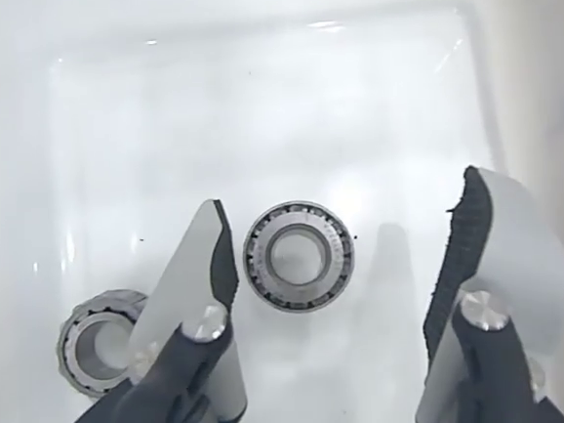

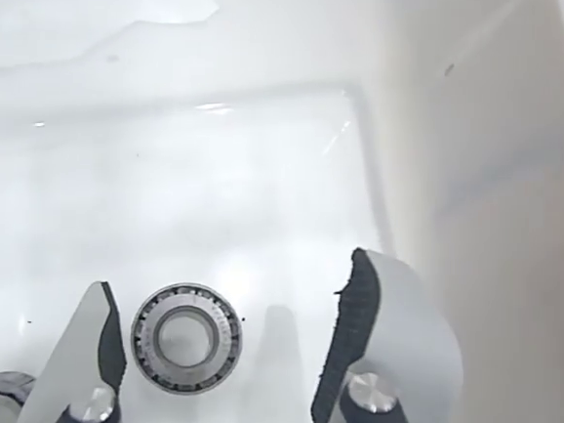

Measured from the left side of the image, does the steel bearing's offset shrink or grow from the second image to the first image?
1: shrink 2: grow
2
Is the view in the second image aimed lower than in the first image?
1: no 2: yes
1
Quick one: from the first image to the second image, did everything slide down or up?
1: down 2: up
1
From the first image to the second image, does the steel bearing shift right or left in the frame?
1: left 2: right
1
